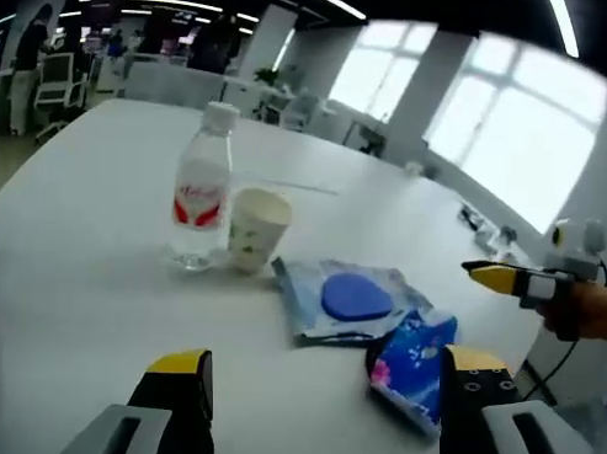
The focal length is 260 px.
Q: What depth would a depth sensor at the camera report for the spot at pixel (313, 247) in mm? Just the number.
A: 408
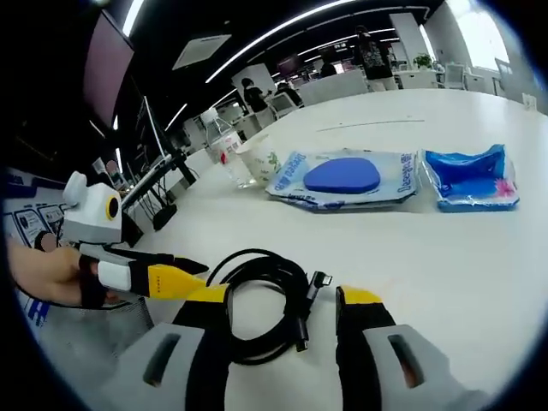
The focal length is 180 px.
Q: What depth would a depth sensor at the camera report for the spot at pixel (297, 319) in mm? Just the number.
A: 108
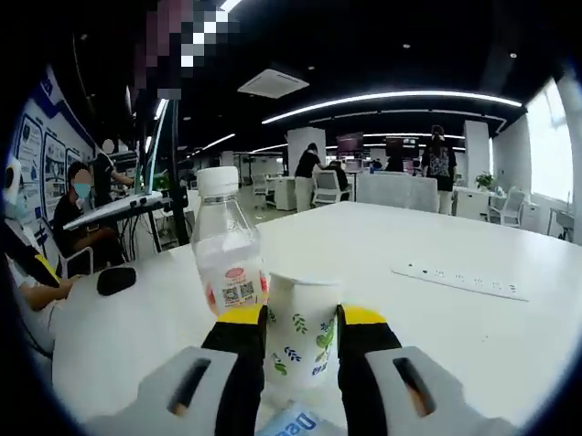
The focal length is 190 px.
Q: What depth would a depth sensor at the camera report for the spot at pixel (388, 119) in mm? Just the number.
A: 4178
